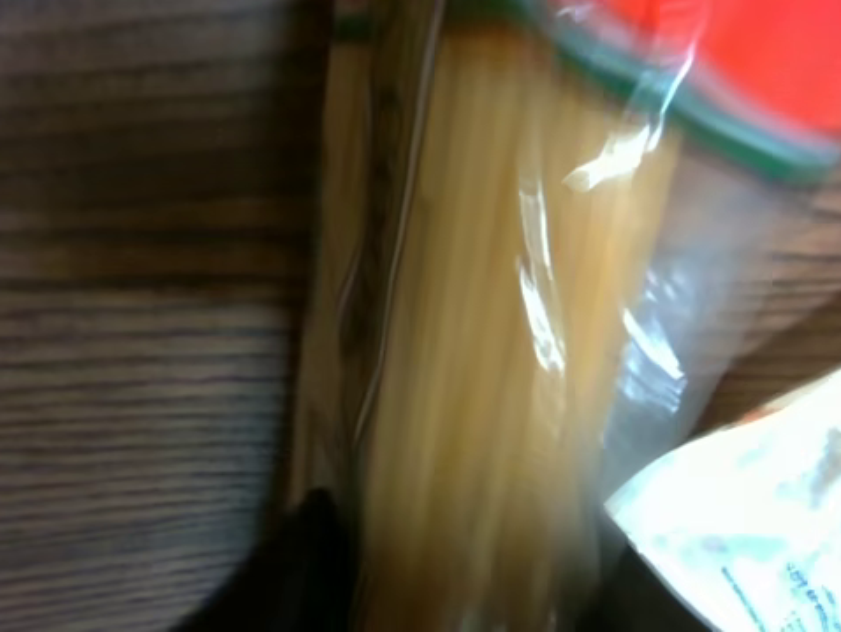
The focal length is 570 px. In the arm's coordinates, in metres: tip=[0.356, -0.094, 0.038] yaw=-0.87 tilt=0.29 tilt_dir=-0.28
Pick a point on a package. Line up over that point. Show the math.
Package: at (811, 520)
Going straight down, the gripper lands at: (387, 400)
Offset right in the picture ≈ 0.119 m
Offset up in the picture ≈ -0.042 m
Picture right, in the arm's axes = (cos(yaw), sin(yaw)) = (cos(-0.87), sin(-0.87)) = (0.645, -0.764)
Picture up, in the arm's axes = (-sin(yaw), cos(yaw)) = (0.764, 0.645)
Move = offset right × picture right + offset up × picture up = 0.119 × (0.645, -0.764) + (-0.042) × (0.764, 0.645) = (0.045, -0.118) m
New position = tip + move = (0.356, -0.094) + (0.045, -0.118) = (0.401, -0.212) m
Distance to move = √(0.045² + (-0.118)²) = 0.126 m
Lined up before the move (within 0.02 m)? 0.126 ≥ 0.02, so no
